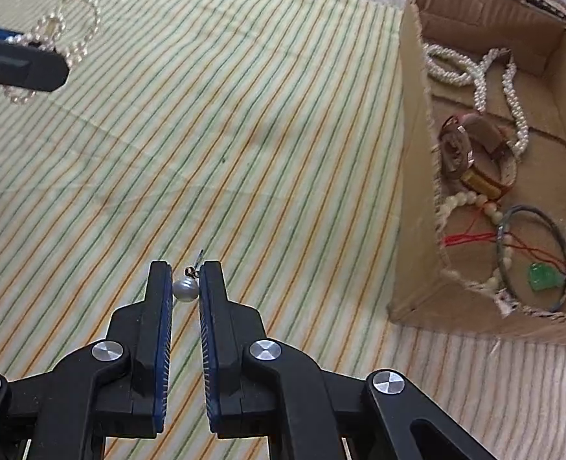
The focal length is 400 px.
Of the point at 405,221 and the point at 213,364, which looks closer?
the point at 213,364

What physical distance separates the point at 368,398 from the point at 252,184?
165mm

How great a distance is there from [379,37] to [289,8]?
0.272ft

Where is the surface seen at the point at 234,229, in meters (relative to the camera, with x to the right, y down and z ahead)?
(-0.026, 0.000, 0.210)

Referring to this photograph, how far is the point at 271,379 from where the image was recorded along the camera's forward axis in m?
0.078

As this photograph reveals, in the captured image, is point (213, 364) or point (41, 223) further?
point (41, 223)

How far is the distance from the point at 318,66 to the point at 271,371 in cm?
24.8

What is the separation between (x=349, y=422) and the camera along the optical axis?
0.073 metres

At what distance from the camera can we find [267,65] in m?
0.271

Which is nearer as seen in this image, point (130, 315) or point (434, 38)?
point (130, 315)

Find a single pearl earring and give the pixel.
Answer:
(185,289)

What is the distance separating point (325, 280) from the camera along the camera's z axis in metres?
0.204

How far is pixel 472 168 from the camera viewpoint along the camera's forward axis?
0.215m

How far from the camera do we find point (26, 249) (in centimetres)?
18.8

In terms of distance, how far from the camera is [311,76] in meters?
0.269

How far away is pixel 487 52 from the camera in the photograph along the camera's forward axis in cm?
29.7

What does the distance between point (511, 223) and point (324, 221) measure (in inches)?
4.85

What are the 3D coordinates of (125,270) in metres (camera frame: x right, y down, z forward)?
(-0.080, 0.022, 0.193)
